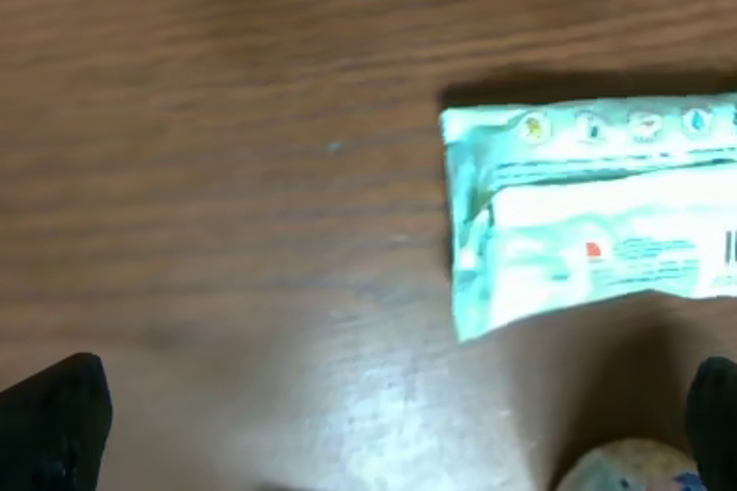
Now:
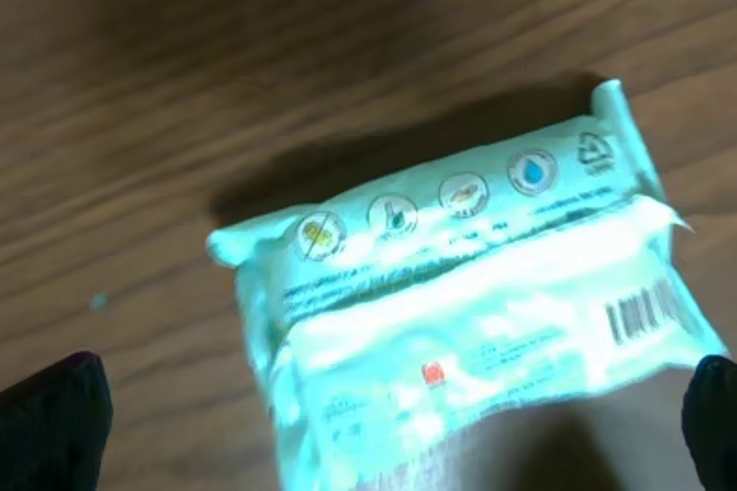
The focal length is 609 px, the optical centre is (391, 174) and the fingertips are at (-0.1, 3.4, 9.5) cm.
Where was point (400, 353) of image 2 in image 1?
[573, 230]
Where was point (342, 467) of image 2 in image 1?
[505, 305]
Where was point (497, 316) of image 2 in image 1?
[648, 220]
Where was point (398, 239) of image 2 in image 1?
[591, 146]
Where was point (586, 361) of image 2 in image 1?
[702, 271]
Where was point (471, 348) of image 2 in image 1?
[625, 239]
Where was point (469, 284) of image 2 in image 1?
[635, 192]
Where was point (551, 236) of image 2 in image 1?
[700, 171]
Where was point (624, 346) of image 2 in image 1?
[730, 266]
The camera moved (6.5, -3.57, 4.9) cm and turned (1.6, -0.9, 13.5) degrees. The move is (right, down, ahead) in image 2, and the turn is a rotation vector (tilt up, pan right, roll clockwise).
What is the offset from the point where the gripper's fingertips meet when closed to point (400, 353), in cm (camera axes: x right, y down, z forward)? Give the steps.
In image 1: (573, 230)
Lens distortion: small
Without the rotation = (573, 230) rotated by (-1.6, 0.9, -13.5) degrees = (594, 202)
Shift in x = 594 - 400 = 194 px
Pixels from centre = 594 - 391 = 203 px
Depth = (focal length * move right - pixels from centre * move ahead) / shift = (609 * 6.5 - 203 * 4.9) / 194 = (3958.5 - 994.7) / 194 = 2963.8 / 194 = 15.3 cm
Right of the camera = (x - centre x) * depth / focal length = (400 - 391) * 15.3 / 609 = 0.2 cm
Down from the camera = (y - centre y) * depth / focal length = (353 - 174) * 15.3 / 609 = 4.5 cm
From the fingertips = (right, down, depth) - fingertips = (0.2, 4.5, 15.3) - (-0.1, 3.4, 9.5) = (0.3, 1.1, 5.8) cm
Between the fingers? no
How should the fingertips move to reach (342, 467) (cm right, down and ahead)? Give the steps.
In image 1: (505, 305)
Lens distortion: small
Without the rotation = (505, 305) rotated by (-1.6, 0.9, -13.5) degrees = (545, 291)
Shift in x = 545 - 342 = 203 px
Pixels from centre = 545 - 391 = 154 px
Depth = (focal length * move right - pixels from centre * move ahead) / shift = (609 * 6.5 - 154 * 4.9) / 203 = (3958.5 - 754.6) / 203 = 3203.9 / 203 = 15.8 cm
Right of the camera = (x - centre x) * depth / focal length = (342 - 391) * 15.8 / 609 = -1.3 cm
Down from the camera = (y - centre y) * depth / focal length = (467 - 174) * 15.8 / 609 = 7.6 cm
From the fingertips = (right, down, depth) - fingertips = (-1.3, 7.6, 15.8) - (-0.1, 3.4, 9.5) = (-1.2, 4.2, 6.3) cm
Between the fingers? no
